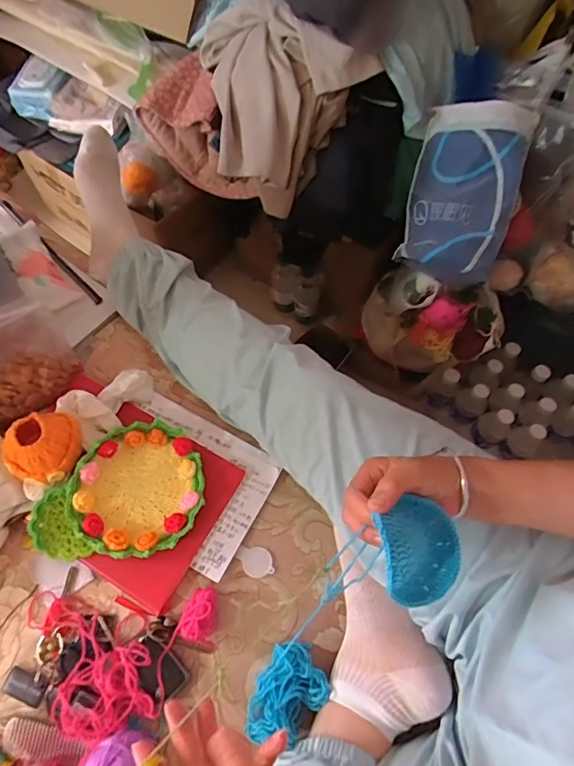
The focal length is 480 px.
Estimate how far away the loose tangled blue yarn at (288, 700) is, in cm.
47.1
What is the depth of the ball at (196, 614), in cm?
49.2
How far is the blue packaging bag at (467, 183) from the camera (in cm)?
78.2
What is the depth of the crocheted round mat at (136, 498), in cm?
53.1
